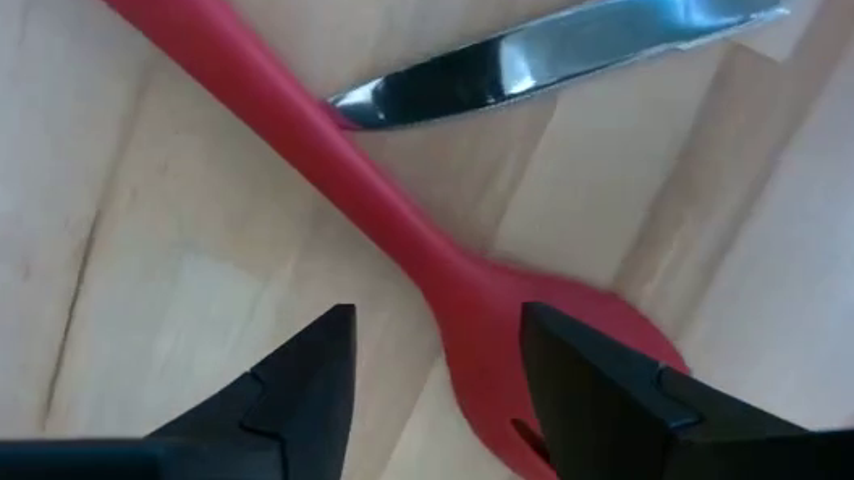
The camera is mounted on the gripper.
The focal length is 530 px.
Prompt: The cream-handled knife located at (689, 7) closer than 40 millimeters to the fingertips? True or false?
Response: False.

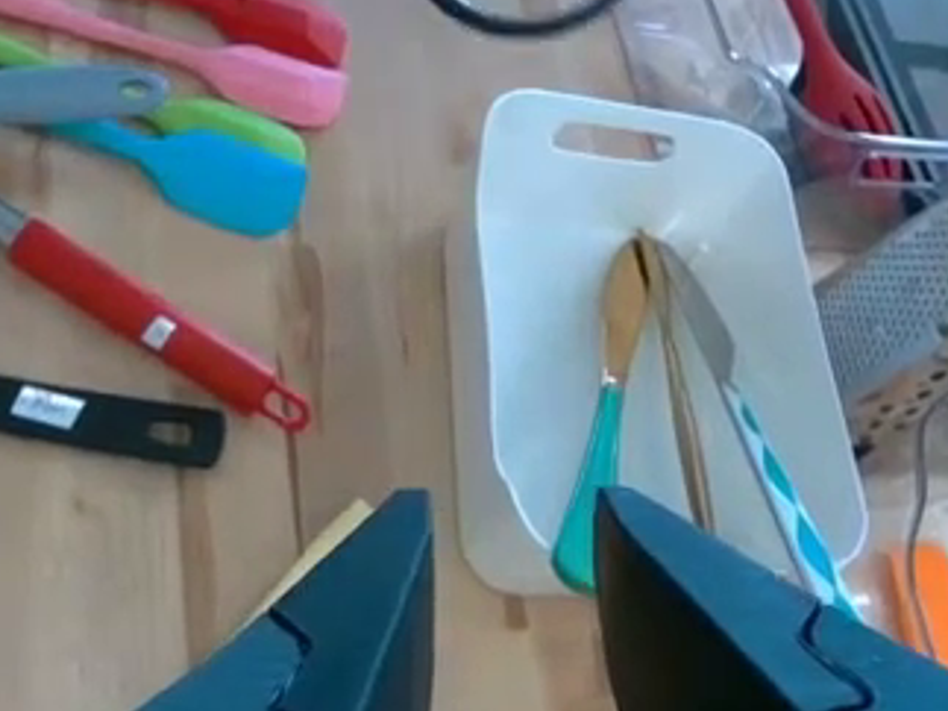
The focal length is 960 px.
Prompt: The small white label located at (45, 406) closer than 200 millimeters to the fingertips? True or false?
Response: False.

